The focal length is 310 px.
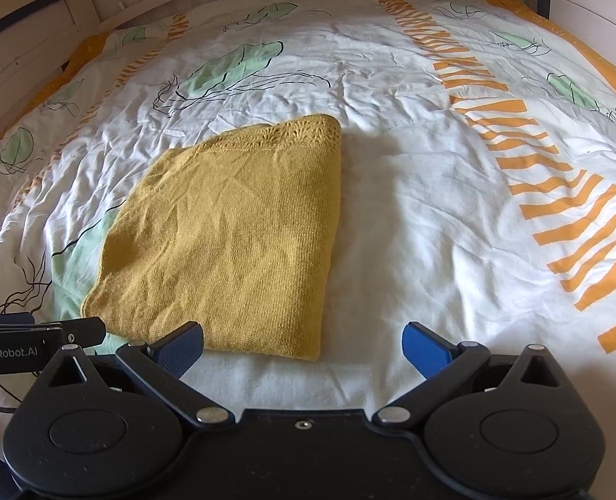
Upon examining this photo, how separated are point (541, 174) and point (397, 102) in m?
0.194

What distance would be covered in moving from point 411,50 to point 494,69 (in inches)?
6.02

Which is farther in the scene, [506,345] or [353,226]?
[353,226]

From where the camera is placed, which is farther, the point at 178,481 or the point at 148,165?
the point at 148,165

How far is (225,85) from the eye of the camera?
48.9cm

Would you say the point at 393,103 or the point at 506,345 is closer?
the point at 506,345

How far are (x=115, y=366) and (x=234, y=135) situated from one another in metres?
0.270

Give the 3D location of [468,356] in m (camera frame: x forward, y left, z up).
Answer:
(0.078, -0.048, -0.031)

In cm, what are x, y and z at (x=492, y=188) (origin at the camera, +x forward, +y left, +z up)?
(22.9, -15.9, 5.3)

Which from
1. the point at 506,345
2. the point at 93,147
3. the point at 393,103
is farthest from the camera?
the point at 93,147

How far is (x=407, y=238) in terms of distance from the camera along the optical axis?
216 mm

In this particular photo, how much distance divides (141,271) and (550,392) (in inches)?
9.98

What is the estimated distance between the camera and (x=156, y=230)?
236 mm

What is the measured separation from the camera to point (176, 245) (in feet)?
0.734

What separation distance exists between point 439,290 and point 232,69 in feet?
1.938

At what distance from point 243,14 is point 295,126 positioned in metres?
1.030

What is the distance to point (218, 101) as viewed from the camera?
0.453 meters

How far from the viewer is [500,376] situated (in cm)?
7.4

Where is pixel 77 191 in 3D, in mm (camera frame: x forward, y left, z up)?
(364, 348, 89)

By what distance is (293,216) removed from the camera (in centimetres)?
20.9

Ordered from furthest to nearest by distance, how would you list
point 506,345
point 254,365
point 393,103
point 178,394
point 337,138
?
point 393,103, point 337,138, point 254,365, point 506,345, point 178,394

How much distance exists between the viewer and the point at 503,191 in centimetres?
22.5

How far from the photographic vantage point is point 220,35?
0.770 meters
